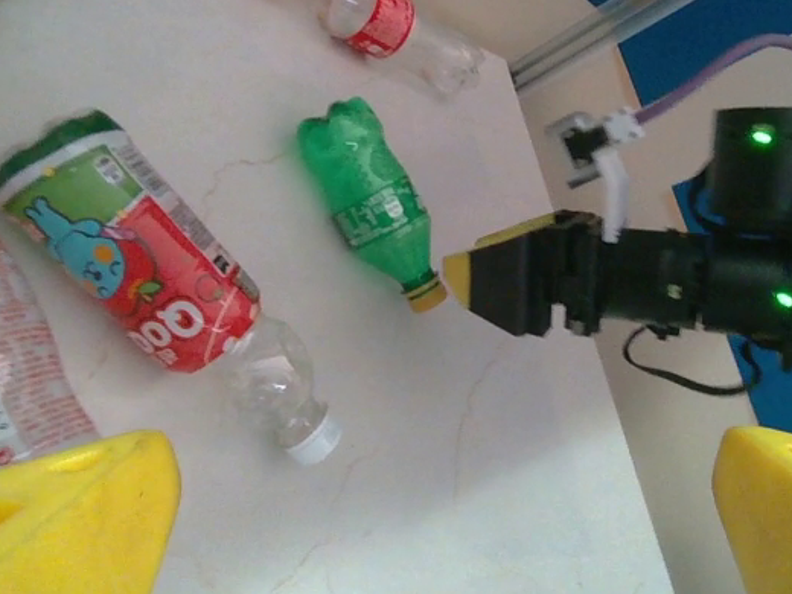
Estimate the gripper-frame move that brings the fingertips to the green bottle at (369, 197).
1.9 in to the left, 3.3 in down, 12.5 in forward
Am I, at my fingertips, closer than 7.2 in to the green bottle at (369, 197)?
No
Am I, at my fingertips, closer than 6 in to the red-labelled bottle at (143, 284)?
No
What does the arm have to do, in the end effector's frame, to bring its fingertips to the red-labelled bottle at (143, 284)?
5.2 in to the left, 2.4 in down, 6.3 in forward
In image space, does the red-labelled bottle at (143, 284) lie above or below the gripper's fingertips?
Above
